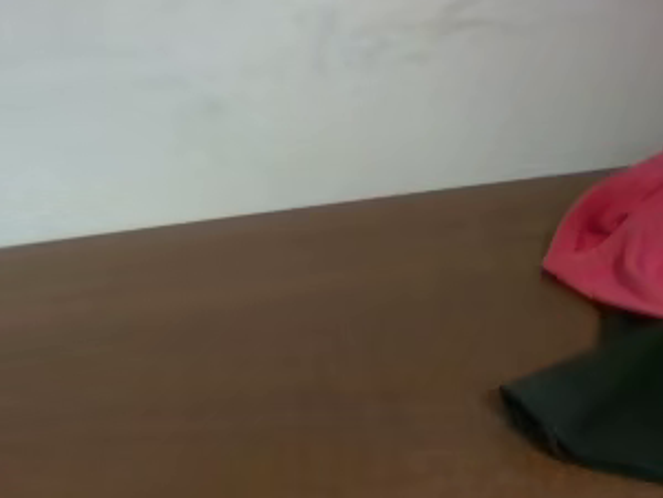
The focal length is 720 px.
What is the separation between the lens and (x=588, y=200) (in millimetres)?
517

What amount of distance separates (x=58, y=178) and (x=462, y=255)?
351mm

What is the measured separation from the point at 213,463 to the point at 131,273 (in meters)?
0.25

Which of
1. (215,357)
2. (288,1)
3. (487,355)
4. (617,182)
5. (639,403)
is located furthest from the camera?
(288,1)

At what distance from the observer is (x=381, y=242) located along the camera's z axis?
56.0cm

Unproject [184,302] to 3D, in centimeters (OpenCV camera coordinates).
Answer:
(-10.8, 3.9, 51.5)

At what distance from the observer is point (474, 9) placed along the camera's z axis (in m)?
0.57

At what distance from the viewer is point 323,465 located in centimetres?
34.9

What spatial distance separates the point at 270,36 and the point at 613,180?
0.28 meters

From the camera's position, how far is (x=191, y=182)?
621 mm

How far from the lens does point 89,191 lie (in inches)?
24.42

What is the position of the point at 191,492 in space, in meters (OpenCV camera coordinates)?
(-0.069, 0.119, 0.340)

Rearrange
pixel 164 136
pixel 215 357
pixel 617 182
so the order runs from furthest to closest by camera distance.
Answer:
1. pixel 164 136
2. pixel 617 182
3. pixel 215 357

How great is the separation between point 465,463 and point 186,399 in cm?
16.3

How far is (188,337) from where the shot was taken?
47.0 cm

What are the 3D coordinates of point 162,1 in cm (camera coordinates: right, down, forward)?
(-13.2, -19.1, 55.5)

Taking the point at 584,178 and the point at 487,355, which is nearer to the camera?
the point at 487,355

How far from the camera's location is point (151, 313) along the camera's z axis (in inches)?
19.83

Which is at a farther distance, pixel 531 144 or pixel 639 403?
pixel 531 144

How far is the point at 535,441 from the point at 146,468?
195 mm

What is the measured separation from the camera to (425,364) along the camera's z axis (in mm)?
413

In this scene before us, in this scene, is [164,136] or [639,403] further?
[164,136]

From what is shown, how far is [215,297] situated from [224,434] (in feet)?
0.50
